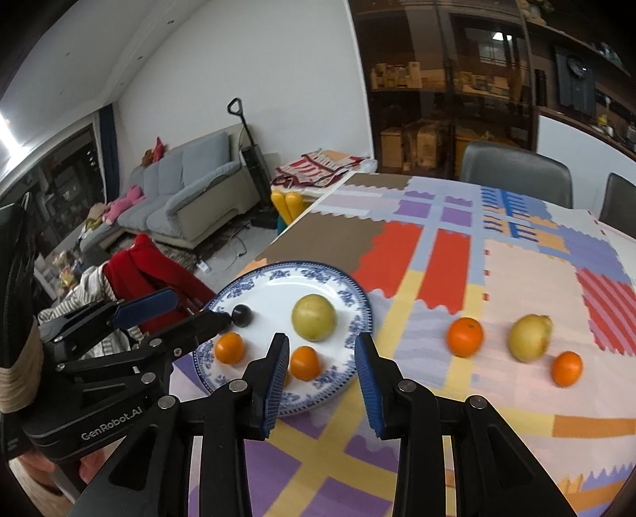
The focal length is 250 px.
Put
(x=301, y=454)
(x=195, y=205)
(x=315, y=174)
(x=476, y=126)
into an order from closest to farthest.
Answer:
(x=301, y=454)
(x=476, y=126)
(x=315, y=174)
(x=195, y=205)

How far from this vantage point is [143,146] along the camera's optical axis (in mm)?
2660

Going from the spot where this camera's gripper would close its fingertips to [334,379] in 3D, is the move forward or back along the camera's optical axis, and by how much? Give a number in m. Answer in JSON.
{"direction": "forward", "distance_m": 0.085}

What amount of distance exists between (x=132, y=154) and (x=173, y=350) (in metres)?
4.727

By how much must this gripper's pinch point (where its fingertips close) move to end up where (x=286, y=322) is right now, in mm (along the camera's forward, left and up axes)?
(157, 44, -21)

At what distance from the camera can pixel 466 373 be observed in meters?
0.198

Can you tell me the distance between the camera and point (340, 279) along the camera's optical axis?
31.3 centimetres

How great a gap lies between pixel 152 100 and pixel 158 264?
10.585 feet

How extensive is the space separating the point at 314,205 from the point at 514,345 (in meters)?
0.460

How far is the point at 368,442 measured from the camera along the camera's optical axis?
17.2cm

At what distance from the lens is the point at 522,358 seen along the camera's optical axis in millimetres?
174

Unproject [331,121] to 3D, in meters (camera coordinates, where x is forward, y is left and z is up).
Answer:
(1.432, -0.067, 1.033)

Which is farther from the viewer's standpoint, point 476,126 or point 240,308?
point 476,126

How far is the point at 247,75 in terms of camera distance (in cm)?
139.2

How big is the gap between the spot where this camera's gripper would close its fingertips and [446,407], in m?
0.077

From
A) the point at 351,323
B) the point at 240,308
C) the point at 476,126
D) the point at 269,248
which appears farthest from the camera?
the point at 476,126

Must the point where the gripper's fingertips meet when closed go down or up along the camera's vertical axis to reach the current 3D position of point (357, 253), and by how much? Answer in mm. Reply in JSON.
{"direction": "up", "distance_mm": 69}

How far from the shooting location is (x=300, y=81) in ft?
4.247

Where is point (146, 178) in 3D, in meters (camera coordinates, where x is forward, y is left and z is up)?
(2.594, 2.445, 1.339)

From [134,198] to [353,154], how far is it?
10.605 feet

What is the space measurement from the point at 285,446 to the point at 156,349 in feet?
0.511

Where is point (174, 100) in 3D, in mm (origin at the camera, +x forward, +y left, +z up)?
(1839, 1641, 1932)

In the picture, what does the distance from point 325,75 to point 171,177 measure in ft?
6.773

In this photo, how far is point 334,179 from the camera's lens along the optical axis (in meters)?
1.266

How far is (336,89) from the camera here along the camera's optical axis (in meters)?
1.248

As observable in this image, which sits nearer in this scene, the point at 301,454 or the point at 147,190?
the point at 301,454
